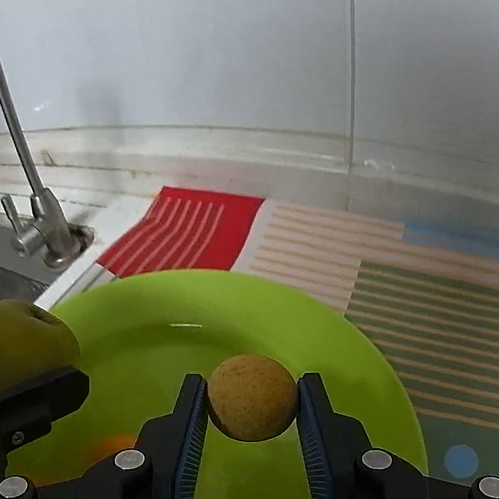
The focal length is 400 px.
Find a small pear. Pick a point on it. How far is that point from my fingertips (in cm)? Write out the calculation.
Where the fingertips would meet: pixel (254, 387), depth ≈ 12.9 cm
Small pear: pixel (253, 397), depth ≈ 10.5 cm
Ahead = object depth − fingertip depth = 10.5 − 12.9 = -2.4 cm
Right of the fingertips ≈ -0.1 cm
Down from the fingertips ≈ -0.4 cm
Distance = √(ahead² + right² + down²) = √((-2.4)² + (-0.1)² + (-0.4)²) = 2.4 cm
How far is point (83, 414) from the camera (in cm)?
17.6
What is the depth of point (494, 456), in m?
0.142
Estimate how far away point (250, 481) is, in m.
0.147
